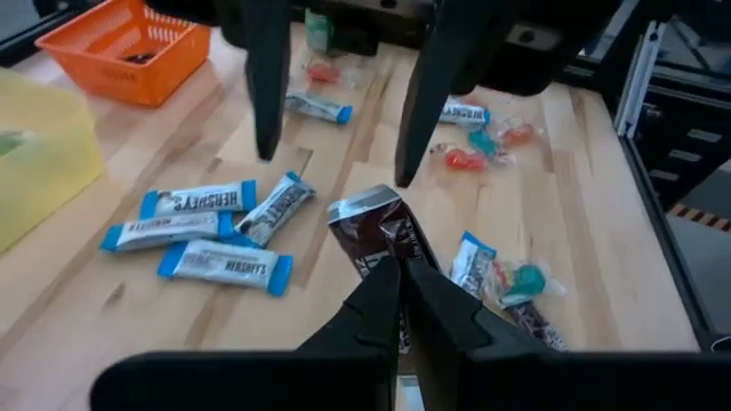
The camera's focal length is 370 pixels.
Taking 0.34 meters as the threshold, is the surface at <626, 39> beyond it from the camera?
Yes.
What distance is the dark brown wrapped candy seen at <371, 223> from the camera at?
Approx. 11.3 centimeters.
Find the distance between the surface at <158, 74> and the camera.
Approx. 37.9 centimeters.
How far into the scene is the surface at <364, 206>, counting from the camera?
Approx. 11.4 centimeters.
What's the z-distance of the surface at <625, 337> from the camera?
Approx. 29.1 centimeters.
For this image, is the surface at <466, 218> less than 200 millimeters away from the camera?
No.
